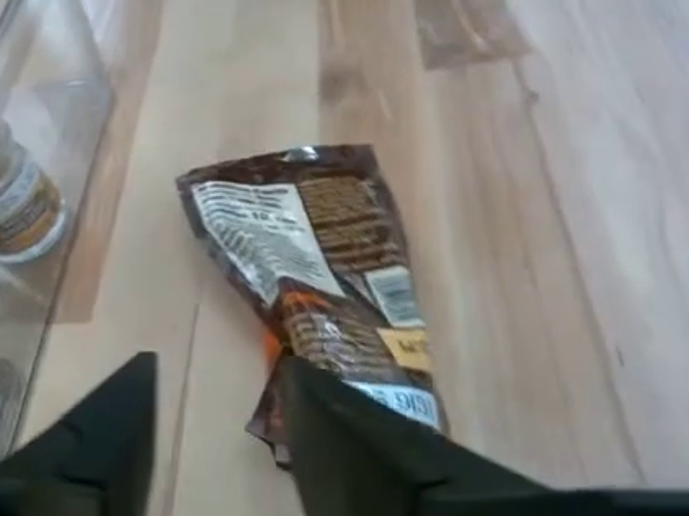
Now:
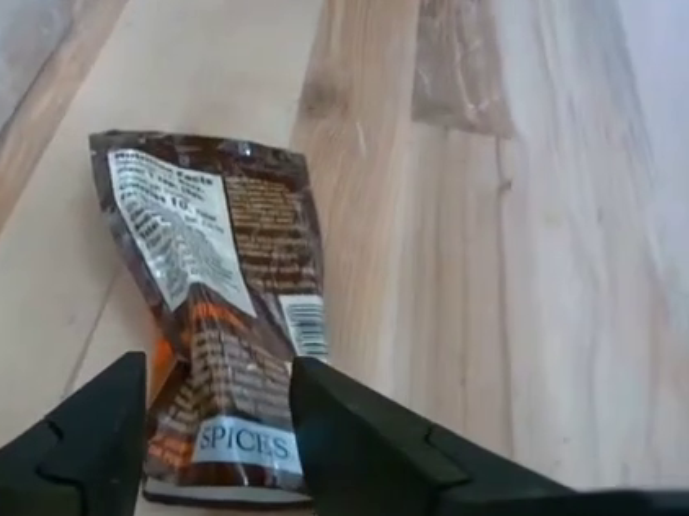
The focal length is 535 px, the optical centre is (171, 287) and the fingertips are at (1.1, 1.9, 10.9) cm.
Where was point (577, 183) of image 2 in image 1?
[607, 70]
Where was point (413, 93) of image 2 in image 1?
[422, 47]
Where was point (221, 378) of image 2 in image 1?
[316, 349]
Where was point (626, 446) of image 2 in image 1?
out of view
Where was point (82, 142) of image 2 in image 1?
[160, 187]
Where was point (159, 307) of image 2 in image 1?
[258, 305]
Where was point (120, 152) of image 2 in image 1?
[201, 186]
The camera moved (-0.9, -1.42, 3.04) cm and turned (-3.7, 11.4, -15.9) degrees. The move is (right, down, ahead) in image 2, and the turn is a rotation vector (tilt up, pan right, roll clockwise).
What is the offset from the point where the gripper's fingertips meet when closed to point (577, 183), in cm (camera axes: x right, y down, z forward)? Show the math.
Same point in image 1: (607, 70)
Lens distortion: small
Without the rotation = (607, 70) rotated by (3.7, -11.4, 15.9) degrees = (500, 162)
Shift in x = 500 - 577 = -77 px
Pixels from centre = 500 - 171 = 329 px
Depth = (focal length * move right - pixels from centre * move ahead) / shift = (535 * (-0.9) - 329 * 3.04) / (-77) = (-481.5 - 1000.16) / (-77) = -1481.66 / (-77) = 19.2 cm
Right of the camera ≈ 14.8 cm
Down from the camera ≈ -3.8 cm
From the fingertips = (right, down, depth) - fingertips = (14.8, -3.8, 19.2) - (1.1, 1.9, 10.9) = (13.7, -5.7, 8.3) cm
Would closing now pinch that exact spot? no
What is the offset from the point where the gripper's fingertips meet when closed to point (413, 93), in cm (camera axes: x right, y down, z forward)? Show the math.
Same point in image 1: (422, 47)
Lens distortion: small
Without the rotation = (422, 47) rotated by (3.7, -11.4, 15.9) degrees = (364, 86)
Shift in x = 364 - 413 = -49 px
Pixels from centre = 364 - 171 = 193 px
Depth = (focal length * move right - pixels from centre * move ahead) / shift = (535 * (-0.9) - 193 * 3.04) / (-49) = (-481.5 - 586.72) / (-49) = -1068.22 / (-49) = 21.8 cm
Right of the camera ≈ 10.0 cm
Down from the camera ≈ -8.0 cm
From the fingertips = (right, down, depth) - fingertips = (10.0, -8.0, 21.8) - (1.1, 1.9, 10.9) = (8.9, -9.9, 10.9) cm
Would closing now pinch that exact spot? no
